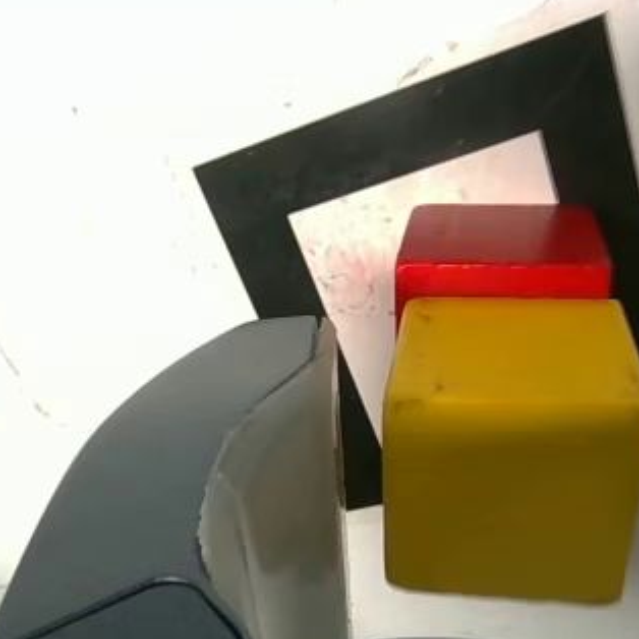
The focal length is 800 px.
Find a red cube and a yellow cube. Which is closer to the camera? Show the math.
Red cube: at (460, 251), depth ≈ 15.7 cm
Yellow cube: at (519, 399), depth ≈ 12.0 cm
Comparison: 12.0 < 15.7
Answer: yellow cube
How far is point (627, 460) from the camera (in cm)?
11.8
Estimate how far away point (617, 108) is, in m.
0.168
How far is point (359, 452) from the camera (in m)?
0.225
